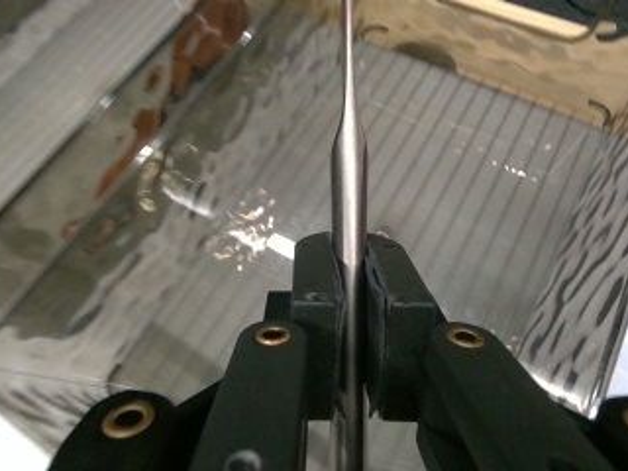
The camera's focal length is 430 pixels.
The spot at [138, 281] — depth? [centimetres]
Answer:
20.4 centimetres
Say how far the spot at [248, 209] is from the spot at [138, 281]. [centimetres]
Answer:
6.4 centimetres
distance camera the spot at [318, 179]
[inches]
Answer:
8.8 inches
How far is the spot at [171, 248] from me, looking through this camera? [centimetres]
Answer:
21.0 centimetres
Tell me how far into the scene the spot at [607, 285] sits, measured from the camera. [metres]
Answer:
0.130 metres
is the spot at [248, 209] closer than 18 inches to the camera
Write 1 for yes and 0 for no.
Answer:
1
